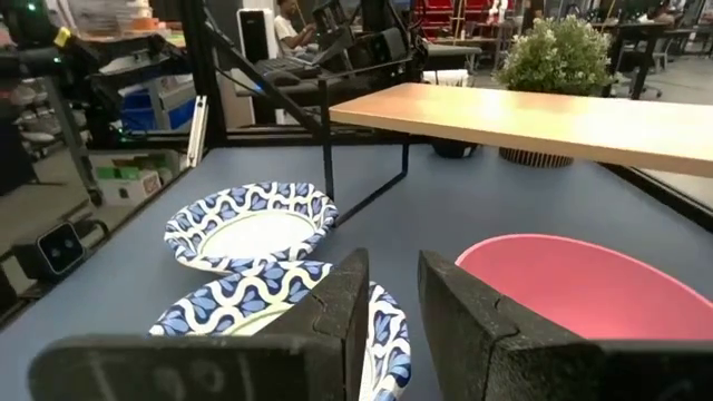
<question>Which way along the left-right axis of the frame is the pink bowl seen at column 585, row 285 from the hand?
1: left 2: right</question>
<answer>2</answer>
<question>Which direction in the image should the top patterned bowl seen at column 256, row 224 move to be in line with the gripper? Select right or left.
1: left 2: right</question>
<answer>2</answer>
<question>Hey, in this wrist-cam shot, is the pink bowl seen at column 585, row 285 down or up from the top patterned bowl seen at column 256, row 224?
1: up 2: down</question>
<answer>2</answer>
